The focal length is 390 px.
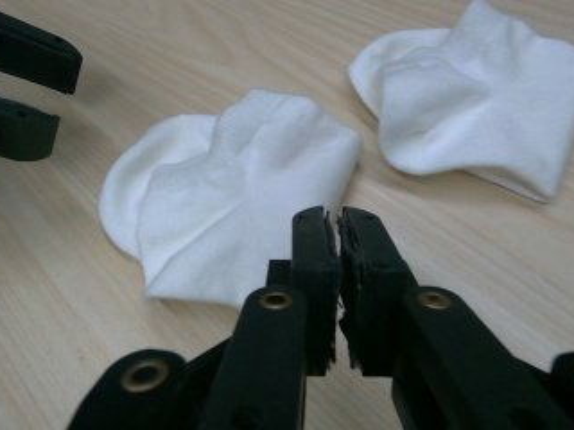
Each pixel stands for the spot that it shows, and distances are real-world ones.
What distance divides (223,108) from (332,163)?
75 mm

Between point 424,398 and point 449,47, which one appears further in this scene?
point 449,47

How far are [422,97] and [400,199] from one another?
0.041m

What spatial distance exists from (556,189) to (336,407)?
115 millimetres

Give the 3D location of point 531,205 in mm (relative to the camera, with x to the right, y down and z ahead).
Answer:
(95, -4, 148)

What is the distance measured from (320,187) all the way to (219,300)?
5.4cm

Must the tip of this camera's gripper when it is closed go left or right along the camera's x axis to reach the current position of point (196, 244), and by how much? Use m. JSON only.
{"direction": "left", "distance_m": 0.043}

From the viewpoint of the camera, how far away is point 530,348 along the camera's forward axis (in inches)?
4.90

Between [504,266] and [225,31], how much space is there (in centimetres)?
18.9

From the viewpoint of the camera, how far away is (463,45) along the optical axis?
6.55 inches

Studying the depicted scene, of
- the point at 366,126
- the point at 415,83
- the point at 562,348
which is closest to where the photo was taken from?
the point at 562,348

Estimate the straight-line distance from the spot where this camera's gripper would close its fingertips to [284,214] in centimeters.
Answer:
3.0

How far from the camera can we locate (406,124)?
0.150 m

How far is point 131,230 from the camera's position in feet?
0.521

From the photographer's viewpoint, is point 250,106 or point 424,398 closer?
point 424,398

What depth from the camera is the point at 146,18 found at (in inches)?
9.41

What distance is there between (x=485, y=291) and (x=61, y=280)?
0.163 m

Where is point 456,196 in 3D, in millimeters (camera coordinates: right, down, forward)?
(68, -8, 154)

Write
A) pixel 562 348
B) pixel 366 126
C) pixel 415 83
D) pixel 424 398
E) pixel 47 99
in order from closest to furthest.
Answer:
pixel 424 398
pixel 562 348
pixel 415 83
pixel 366 126
pixel 47 99

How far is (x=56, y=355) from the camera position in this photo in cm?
14.4

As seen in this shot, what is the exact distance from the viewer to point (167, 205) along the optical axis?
0.153m

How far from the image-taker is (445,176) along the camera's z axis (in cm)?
15.9

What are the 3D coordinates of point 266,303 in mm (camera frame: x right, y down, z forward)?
(-4, 16, 69)

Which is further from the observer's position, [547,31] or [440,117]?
[547,31]

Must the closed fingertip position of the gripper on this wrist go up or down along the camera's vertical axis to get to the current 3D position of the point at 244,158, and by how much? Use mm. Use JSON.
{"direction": "up", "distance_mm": 28}

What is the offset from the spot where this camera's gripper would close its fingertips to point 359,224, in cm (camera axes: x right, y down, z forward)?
(0.4, -0.4, -2.6)

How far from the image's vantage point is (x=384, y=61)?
179 mm
